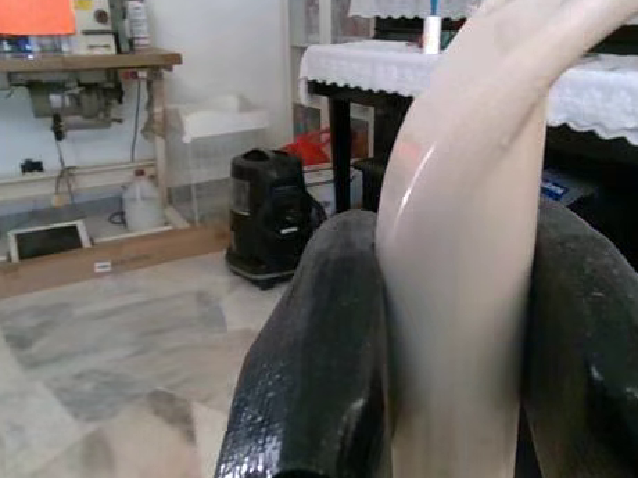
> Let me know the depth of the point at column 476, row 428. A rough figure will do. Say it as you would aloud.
Three inches.
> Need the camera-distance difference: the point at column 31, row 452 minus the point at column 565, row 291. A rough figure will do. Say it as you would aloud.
Forty-four inches.
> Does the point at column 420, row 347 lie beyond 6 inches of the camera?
No.
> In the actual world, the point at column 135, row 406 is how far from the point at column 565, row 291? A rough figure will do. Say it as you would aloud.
Fifty-three inches.
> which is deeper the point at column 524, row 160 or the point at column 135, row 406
The point at column 135, row 406.
